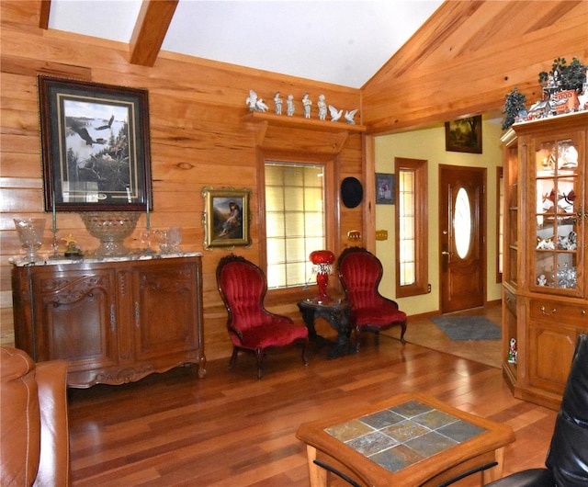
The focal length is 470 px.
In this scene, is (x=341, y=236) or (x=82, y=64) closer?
(x=82, y=64)

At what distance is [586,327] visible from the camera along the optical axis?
3162 millimetres

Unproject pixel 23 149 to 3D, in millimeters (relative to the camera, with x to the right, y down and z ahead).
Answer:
(-2144, -746, 3732)

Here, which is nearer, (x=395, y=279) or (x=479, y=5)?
(x=479, y=5)

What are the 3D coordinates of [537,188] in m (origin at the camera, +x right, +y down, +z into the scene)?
(1.78, -0.40, 3.46)

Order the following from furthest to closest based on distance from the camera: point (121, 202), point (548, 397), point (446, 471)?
point (121, 202) → point (548, 397) → point (446, 471)

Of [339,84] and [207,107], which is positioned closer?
[207,107]

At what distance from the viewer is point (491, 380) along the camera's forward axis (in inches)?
157

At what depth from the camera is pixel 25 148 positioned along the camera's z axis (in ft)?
12.3

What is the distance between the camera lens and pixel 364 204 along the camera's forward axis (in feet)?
19.0

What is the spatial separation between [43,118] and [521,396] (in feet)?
14.1

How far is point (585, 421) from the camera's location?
1526 millimetres

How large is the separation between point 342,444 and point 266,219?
3407 mm

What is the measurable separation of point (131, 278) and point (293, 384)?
5.25ft

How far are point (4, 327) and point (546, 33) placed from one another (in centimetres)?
494

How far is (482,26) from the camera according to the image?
169 inches

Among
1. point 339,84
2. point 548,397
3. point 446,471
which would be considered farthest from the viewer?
point 339,84

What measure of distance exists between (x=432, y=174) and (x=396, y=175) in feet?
2.31

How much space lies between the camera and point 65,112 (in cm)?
387

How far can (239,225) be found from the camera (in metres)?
4.80

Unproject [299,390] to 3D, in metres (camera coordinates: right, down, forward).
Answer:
(0.04, 1.21, 3.86)

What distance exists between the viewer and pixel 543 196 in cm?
346

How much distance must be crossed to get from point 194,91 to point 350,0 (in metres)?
1.66
